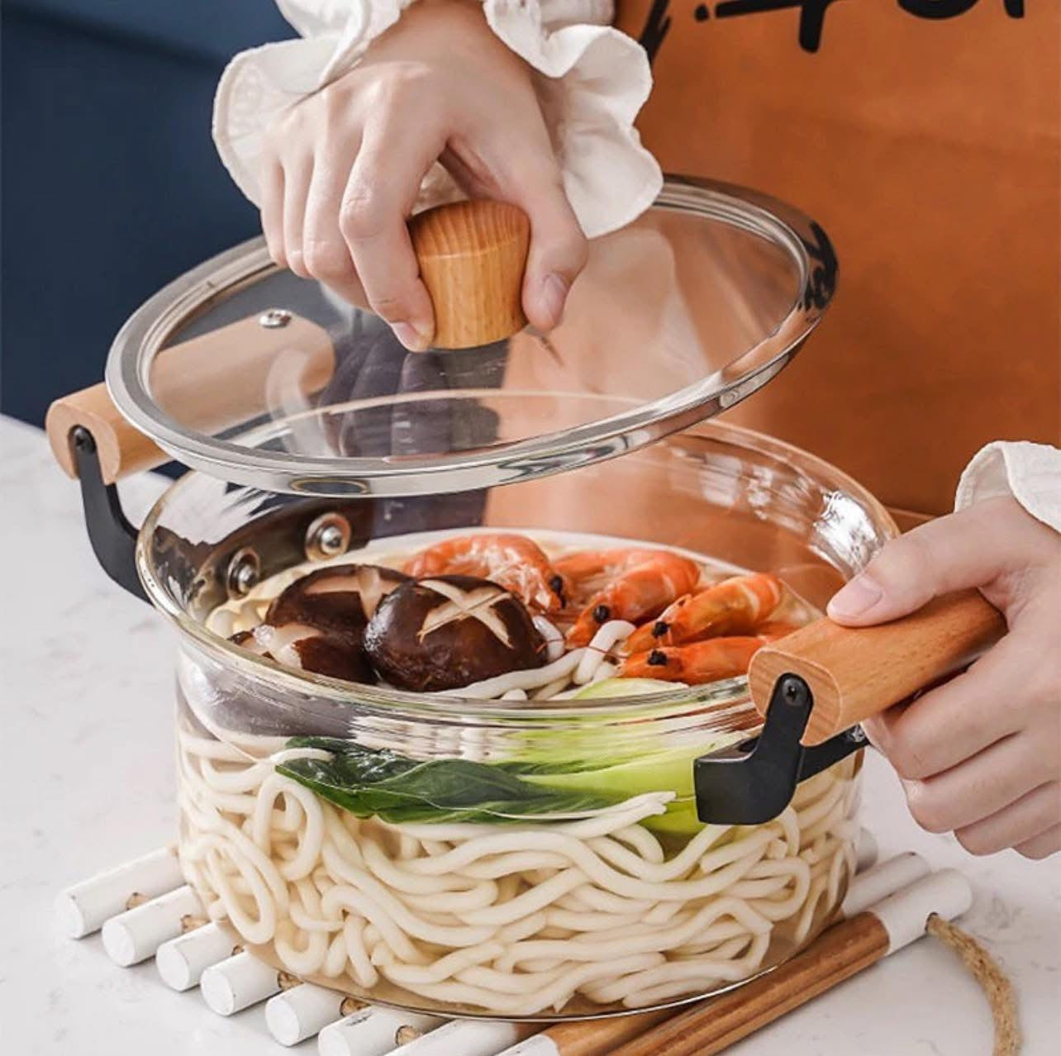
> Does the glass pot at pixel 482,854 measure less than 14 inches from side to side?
Yep
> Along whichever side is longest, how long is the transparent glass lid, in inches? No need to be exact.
A ruler laid along the transparent glass lid would read about 8 inches.
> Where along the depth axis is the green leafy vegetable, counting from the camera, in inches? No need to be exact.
The green leafy vegetable sits 29 inches from the camera.
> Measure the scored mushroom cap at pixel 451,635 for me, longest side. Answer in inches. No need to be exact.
The longest visible dimension of the scored mushroom cap at pixel 451,635 is 2 inches.
